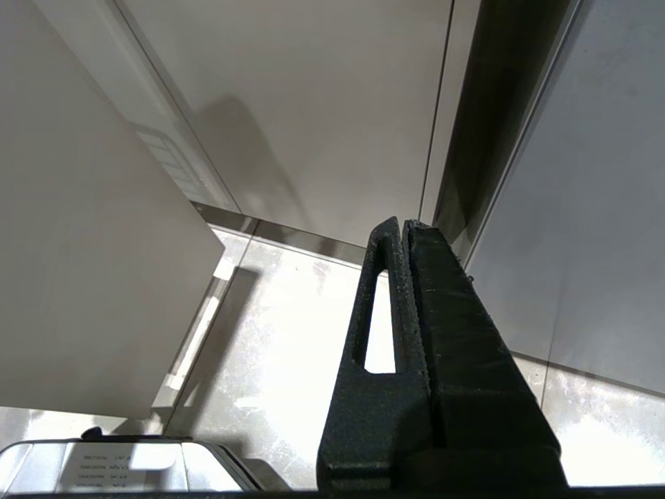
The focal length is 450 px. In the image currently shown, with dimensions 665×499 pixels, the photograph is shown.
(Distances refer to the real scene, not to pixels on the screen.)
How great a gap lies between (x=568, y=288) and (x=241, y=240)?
23.21 inches

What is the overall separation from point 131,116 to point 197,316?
37.3cm

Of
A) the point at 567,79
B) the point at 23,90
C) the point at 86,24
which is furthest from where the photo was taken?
the point at 86,24

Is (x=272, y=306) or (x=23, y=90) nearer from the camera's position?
(x=23, y=90)

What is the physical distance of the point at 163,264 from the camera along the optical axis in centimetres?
61.5

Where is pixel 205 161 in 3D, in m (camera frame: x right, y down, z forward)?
(-0.181, -0.127, 0.671)

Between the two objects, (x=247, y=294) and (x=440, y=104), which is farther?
(x=247, y=294)

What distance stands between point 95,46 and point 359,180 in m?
0.327

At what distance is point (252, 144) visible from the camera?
22.92 inches

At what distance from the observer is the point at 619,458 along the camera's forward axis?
0.733 metres

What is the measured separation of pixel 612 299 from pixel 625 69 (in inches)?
12.50

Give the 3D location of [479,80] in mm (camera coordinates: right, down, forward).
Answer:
(127, -145, 377)

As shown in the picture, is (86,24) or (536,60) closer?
(536,60)

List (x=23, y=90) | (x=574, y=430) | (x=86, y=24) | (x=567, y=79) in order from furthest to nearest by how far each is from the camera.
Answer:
(x=574, y=430) → (x=86, y=24) → (x=23, y=90) → (x=567, y=79)

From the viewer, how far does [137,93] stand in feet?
1.866

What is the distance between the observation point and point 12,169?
0.380 m

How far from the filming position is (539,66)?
0.867 feet

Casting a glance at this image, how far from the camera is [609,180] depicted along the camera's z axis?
30.5 cm

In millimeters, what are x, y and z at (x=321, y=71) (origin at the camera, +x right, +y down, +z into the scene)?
(-9, -166, 424)

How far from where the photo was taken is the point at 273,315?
0.830 metres

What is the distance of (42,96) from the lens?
0.387 m

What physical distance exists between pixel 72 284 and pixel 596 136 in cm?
48.3

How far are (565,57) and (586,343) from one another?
0.509 metres
